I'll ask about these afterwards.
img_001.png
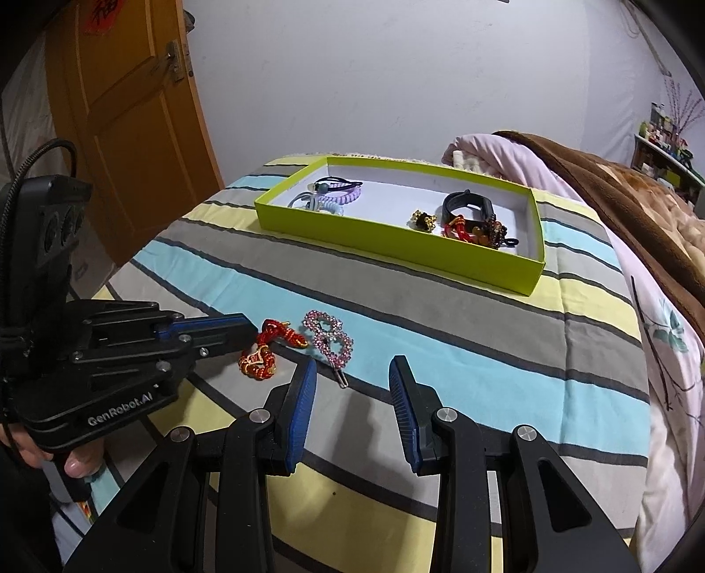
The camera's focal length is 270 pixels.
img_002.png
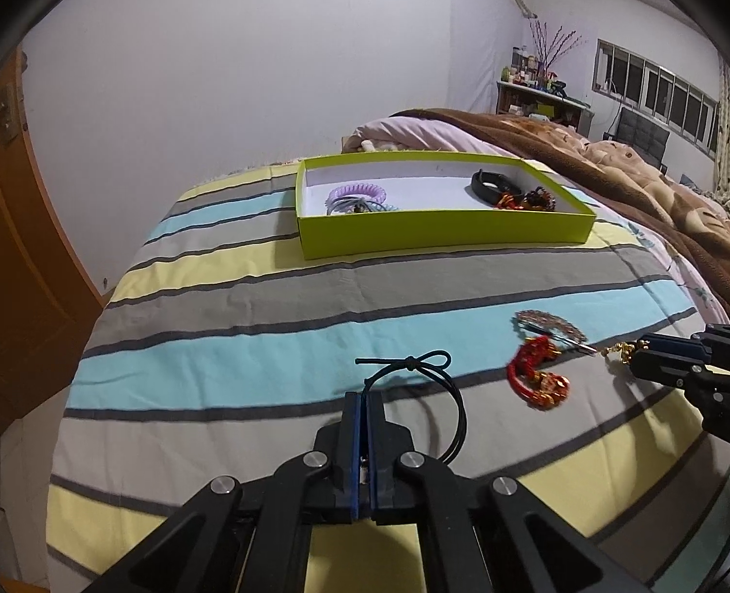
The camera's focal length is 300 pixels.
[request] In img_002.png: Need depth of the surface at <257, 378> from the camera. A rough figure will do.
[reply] approx. 14 cm
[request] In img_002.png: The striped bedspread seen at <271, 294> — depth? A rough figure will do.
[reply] approx. 19 cm
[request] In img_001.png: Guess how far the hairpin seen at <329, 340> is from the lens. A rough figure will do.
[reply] approx. 17 cm
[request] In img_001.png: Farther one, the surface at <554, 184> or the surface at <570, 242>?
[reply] the surface at <554, 184>
